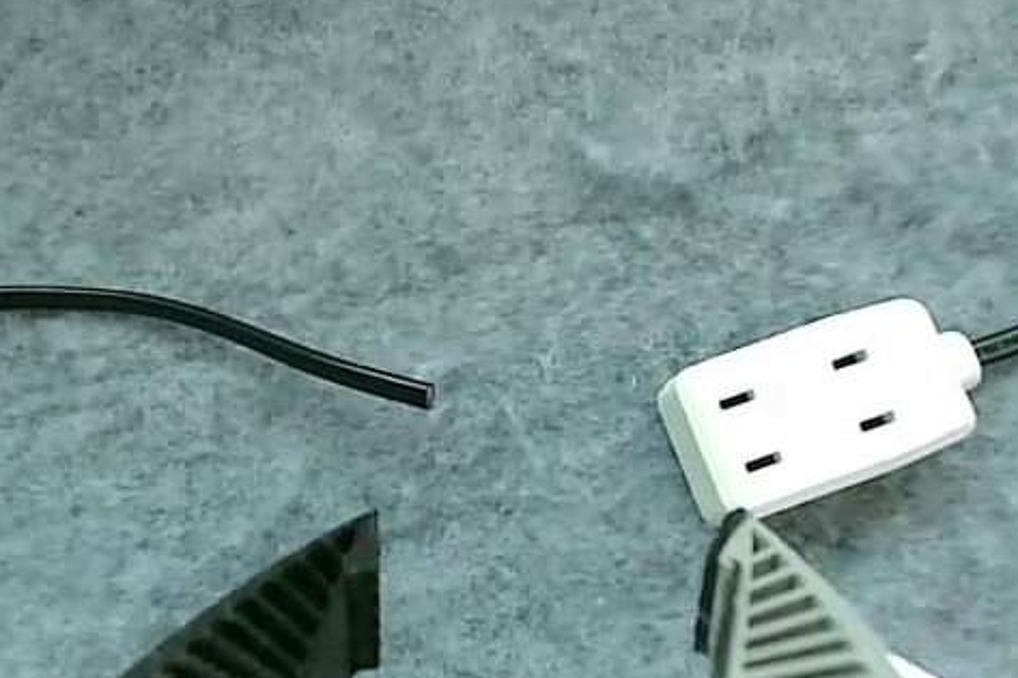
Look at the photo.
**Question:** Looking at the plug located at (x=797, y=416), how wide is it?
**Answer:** 0.028 m.

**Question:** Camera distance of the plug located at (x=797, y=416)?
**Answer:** 0.166 m.

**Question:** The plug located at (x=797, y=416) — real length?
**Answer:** 0.054 m.

